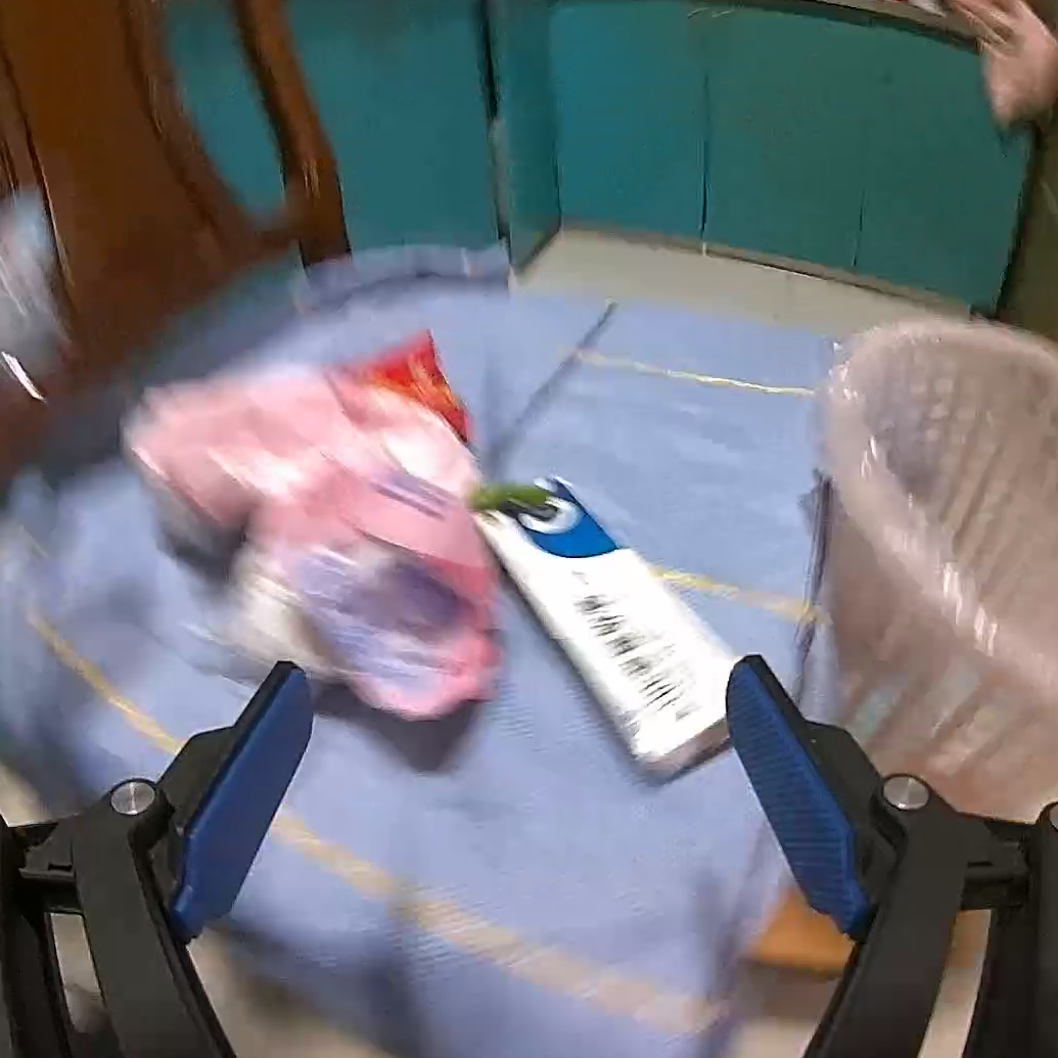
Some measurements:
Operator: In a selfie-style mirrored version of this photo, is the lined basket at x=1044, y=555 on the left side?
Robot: Yes
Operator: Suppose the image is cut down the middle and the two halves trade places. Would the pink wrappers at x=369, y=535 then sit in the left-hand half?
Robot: No
